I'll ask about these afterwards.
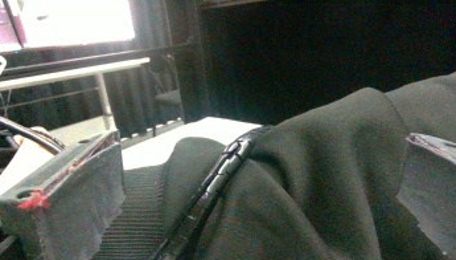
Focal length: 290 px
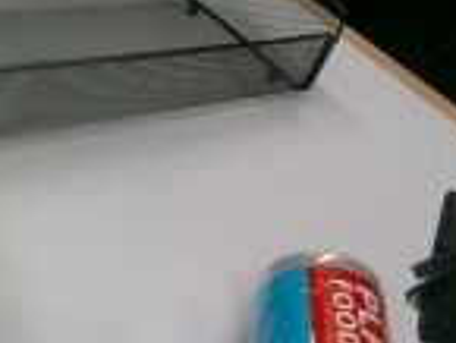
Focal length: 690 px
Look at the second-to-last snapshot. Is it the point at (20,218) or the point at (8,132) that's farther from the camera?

The point at (8,132).

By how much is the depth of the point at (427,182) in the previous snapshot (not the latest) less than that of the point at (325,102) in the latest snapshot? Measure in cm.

48.4 cm.

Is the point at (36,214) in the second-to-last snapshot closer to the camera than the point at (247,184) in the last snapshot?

Yes.

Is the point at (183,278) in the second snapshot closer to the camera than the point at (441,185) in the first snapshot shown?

No.

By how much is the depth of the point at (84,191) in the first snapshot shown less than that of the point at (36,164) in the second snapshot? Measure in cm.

31.0 cm.

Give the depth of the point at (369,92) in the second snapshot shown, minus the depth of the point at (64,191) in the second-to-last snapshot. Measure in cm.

53.2 cm.

